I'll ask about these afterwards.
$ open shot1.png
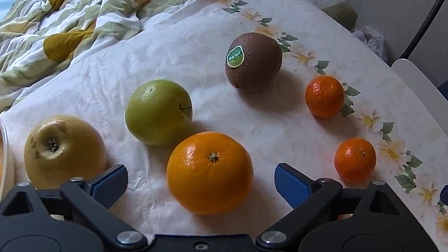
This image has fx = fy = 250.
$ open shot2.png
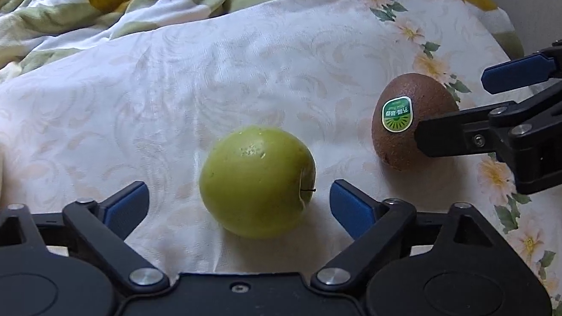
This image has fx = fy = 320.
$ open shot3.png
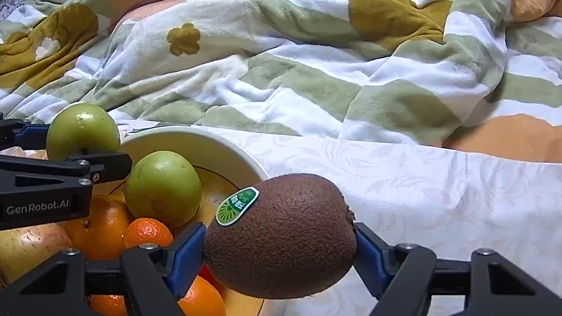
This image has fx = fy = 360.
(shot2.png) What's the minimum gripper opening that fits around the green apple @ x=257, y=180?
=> about 0.048 meters
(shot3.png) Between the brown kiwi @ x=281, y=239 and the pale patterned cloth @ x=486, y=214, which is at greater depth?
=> the pale patterned cloth
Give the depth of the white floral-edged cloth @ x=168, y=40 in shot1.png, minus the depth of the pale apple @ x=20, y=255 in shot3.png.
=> 0.126 meters
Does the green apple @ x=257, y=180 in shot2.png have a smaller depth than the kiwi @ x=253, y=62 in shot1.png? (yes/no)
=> yes
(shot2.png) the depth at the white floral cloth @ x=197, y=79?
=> about 0.211 meters
